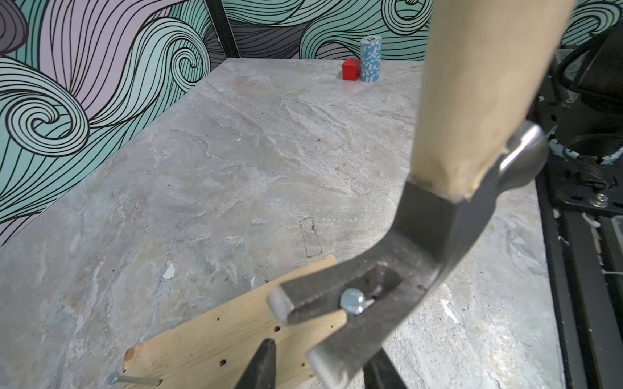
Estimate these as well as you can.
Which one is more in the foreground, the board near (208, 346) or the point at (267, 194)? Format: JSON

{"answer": "board near (208, 346)"}

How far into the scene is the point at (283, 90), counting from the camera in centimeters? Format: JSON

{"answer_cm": 55.7}

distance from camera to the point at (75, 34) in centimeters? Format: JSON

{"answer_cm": 47.5}

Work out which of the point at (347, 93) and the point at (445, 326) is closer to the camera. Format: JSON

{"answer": "point at (445, 326)"}

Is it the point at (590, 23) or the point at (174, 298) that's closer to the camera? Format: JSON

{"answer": "point at (174, 298)"}

